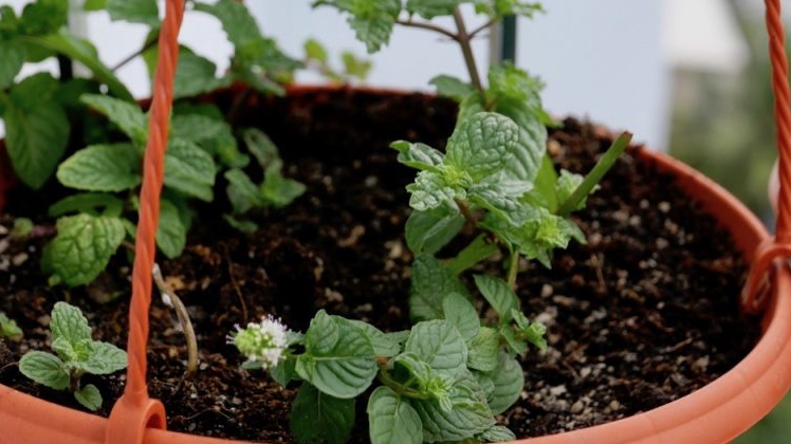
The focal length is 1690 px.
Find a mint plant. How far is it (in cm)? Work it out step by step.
Position in the image: (72, 356)
Endpoints: (51, 310), (102, 406)
Apparent span = √((102 − 51)² + (406 − 310)²) = 109 px
Physical span ≈ 2.7 cm
Distance = focal length × physical span ÷ apparent span = 1690 × 2.7 ÷ 109 = 41.9 cm
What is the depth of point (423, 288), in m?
0.451
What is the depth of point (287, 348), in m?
0.421
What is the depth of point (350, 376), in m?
0.416
